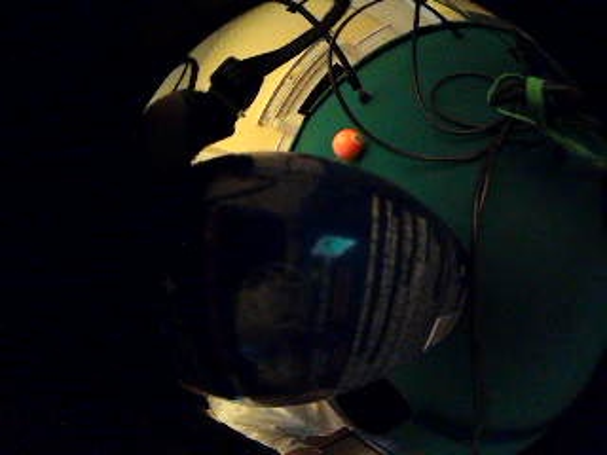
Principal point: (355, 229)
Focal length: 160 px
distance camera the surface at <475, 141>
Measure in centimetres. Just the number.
11.9
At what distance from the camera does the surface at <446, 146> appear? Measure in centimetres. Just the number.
15.0
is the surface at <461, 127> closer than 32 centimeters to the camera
Yes.
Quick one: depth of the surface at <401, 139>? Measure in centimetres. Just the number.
20.9
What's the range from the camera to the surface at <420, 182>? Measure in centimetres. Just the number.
17.4
